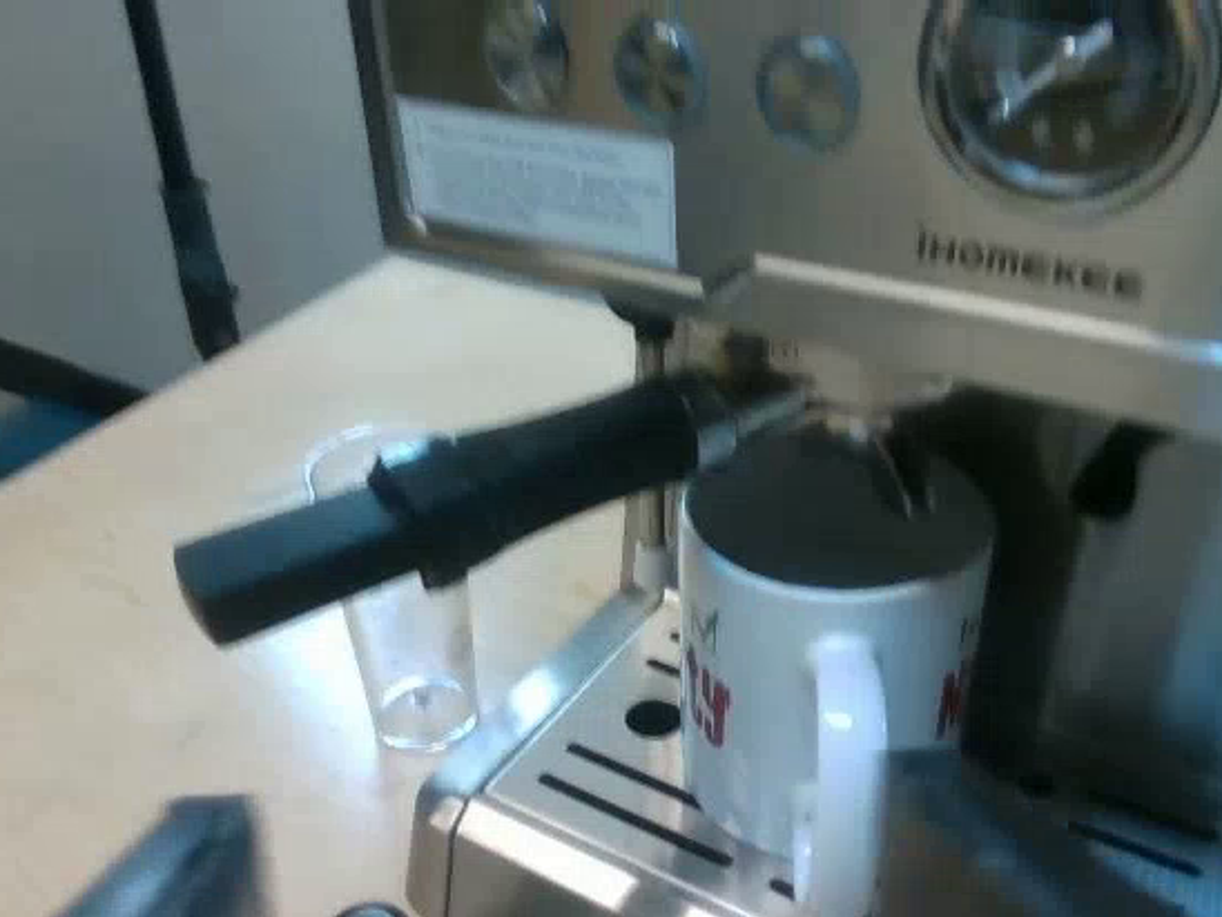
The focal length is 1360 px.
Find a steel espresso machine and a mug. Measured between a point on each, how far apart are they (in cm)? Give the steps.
Steel espresso machine: pixel (946, 228), depth ≈ 24.1 cm
Mug: pixel (832, 607), depth ≈ 32.6 cm
Offset across the image ≈ 7.0 cm
Depth offset = 32.6 - 24.1 = 8.5 cm
Total distance = √(offset across the image² + depth offset²) = √(7.0² + 8.5²) = 11.0 cm
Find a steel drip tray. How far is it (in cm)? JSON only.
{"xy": [565, 853], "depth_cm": 38.8}
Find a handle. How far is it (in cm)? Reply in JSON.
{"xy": [837, 813], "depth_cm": 31.1}
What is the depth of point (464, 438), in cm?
30.0
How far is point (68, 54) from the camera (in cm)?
165.4
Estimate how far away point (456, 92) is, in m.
0.28
